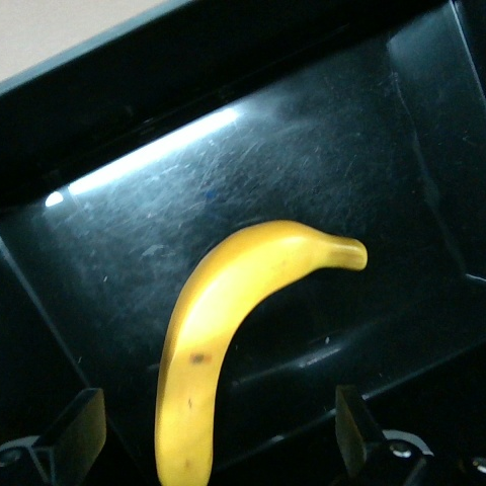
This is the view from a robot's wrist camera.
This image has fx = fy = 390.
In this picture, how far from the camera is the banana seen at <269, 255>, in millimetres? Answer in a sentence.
In this image, the depth of the banana seen at <269, 255> is roughly 208 mm.
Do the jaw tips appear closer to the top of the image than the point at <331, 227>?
No.
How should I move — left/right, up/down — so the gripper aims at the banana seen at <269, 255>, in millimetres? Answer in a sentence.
Before approaching the banana seen at <269, 255>, the arm must first move 22 mm right and 54 mm up.
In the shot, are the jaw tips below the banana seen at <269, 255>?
Yes.
